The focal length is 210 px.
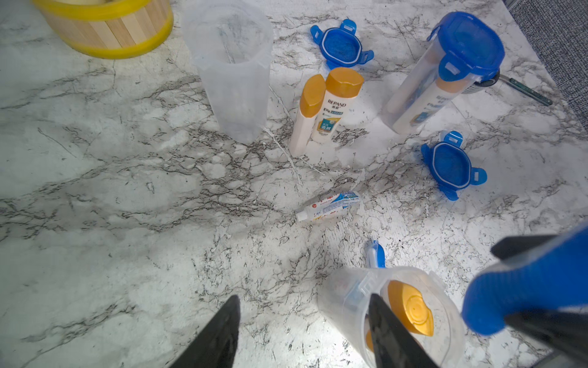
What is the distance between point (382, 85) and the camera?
1.267ft

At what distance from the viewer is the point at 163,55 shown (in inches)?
12.19

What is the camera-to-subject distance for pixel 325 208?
284mm

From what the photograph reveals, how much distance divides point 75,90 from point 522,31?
3.378ft

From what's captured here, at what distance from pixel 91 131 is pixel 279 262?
28.6 centimetres

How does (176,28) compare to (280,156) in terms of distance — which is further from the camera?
(176,28)

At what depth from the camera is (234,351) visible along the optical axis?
86 mm

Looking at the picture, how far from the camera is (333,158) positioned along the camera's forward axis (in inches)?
12.71

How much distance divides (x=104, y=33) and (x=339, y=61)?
344 mm

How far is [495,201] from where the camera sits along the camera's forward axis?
36.2 centimetres

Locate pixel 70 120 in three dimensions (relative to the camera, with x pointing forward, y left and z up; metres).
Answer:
(0.259, 0.290, 0.078)

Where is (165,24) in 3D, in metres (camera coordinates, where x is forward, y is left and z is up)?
(0.311, 0.205, 0.230)

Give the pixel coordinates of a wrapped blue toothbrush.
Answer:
(524, 284)

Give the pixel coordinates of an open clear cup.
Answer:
[346, 302]

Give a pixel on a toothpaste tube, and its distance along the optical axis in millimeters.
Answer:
(329,206), 286 millimeters

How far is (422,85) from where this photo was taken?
27.8 cm

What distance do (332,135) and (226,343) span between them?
300mm

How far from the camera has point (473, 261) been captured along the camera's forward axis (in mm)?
320

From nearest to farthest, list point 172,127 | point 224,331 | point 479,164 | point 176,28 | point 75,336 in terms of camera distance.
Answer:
point 224,331 < point 75,336 < point 172,127 < point 176,28 < point 479,164

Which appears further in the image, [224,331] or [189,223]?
[189,223]

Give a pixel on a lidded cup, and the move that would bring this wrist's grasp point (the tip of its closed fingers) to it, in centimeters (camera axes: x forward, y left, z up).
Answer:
[446, 72], offset (15.0, -17.4, 17.8)

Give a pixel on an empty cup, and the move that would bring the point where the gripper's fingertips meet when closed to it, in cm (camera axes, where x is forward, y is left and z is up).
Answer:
[233, 72], offset (8.9, 6.0, 14.7)
